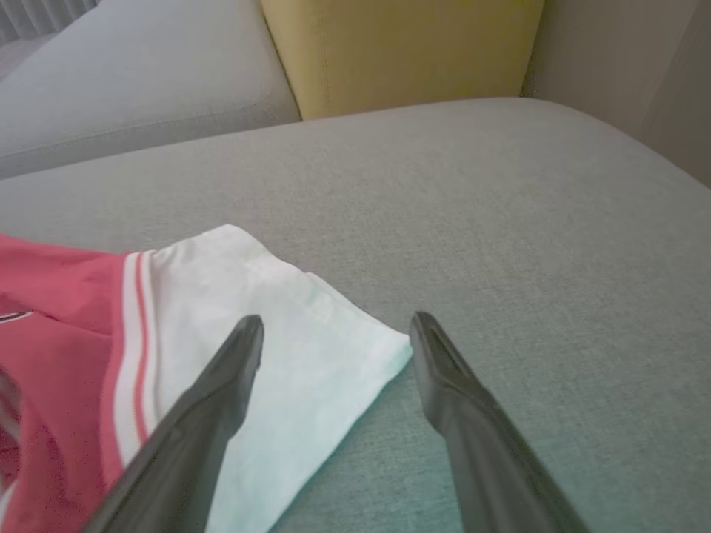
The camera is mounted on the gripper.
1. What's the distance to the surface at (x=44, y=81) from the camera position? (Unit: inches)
21.8 in
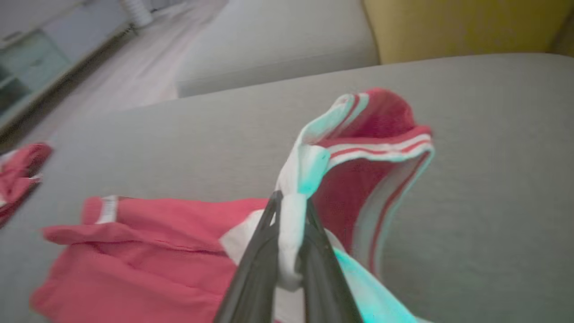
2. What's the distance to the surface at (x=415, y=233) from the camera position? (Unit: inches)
7.5 in
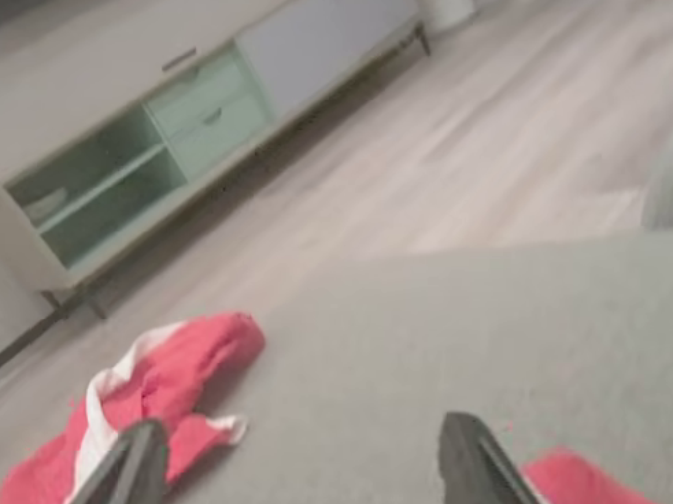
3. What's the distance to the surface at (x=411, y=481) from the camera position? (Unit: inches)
11.0 in
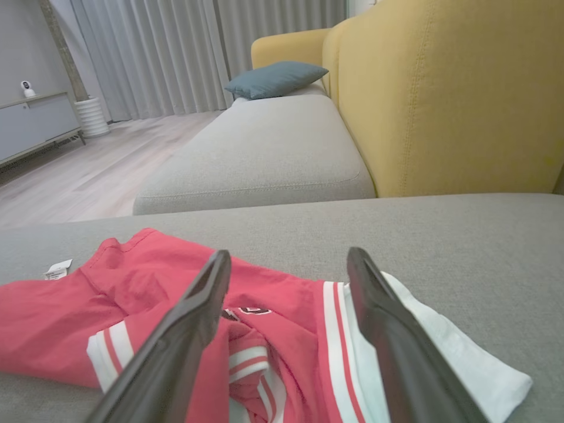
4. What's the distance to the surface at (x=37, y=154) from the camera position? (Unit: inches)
110.3 in
